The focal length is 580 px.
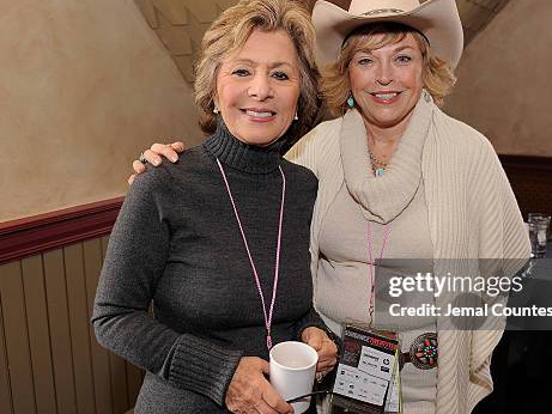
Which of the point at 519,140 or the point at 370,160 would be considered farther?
the point at 519,140

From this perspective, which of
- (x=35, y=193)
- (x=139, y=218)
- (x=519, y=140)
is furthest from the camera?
(x=519, y=140)

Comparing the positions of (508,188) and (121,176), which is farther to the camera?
(121,176)

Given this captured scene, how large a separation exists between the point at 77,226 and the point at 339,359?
1.47m

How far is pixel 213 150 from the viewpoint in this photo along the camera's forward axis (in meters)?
1.30

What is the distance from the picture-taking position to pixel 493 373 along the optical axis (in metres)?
2.58

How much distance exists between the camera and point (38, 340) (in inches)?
92.4

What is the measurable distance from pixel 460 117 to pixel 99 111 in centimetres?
275

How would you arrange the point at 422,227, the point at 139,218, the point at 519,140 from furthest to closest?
the point at 519,140
the point at 422,227
the point at 139,218

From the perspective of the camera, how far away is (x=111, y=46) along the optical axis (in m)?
2.59

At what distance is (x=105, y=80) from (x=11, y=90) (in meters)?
0.46

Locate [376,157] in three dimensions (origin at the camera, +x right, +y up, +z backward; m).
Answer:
(0.29, 0.14, -1.68)

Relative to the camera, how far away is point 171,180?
47.4 inches

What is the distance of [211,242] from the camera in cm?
121

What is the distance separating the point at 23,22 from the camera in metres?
2.22

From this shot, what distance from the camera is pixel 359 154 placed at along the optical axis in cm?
164

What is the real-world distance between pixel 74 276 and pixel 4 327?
13.7 inches

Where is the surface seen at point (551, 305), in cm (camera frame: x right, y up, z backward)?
(112, -40, -232)

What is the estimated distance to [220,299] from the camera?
3.88 feet

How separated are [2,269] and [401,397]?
1514 mm

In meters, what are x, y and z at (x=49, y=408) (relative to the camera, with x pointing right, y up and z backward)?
(-0.92, -0.82, -2.43)

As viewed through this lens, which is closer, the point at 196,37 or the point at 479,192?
the point at 479,192

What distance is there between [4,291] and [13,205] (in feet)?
1.06
